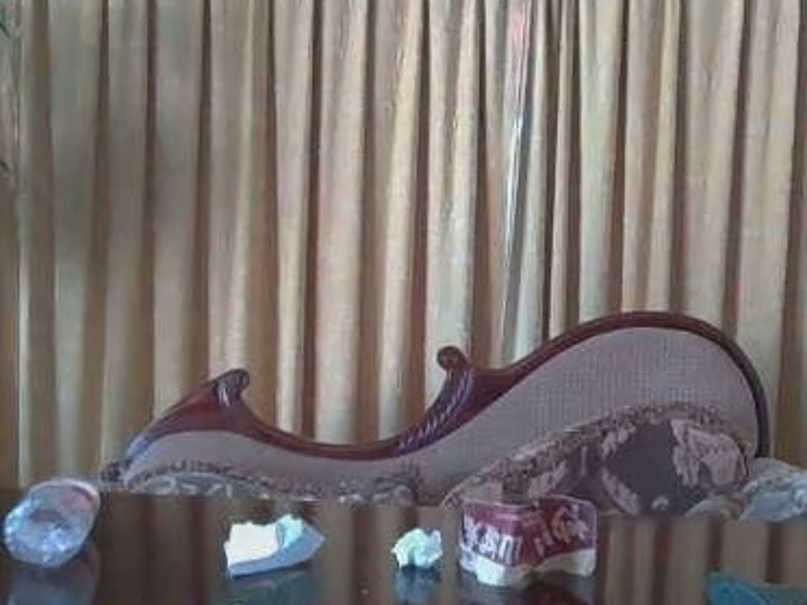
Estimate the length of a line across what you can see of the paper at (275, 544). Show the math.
Real size ~ 8.3 cm
Edge pixels: (224, 551), (321, 538)
Apparent size = sqrt((321 - 224)**2 + (551 - 538)**2) = 98 px
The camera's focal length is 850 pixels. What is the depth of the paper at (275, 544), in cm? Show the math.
Distance = focal length * real size / apparent size = 850 * 8.3 / 98 = 72.0 cm
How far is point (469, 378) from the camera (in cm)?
220.1
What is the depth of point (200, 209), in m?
2.72
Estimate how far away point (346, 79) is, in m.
2.66
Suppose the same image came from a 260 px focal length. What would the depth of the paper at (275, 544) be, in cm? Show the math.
Distance = focal length * real size / apparent size = 260 * 8.3 / 98 = 22.0 cm
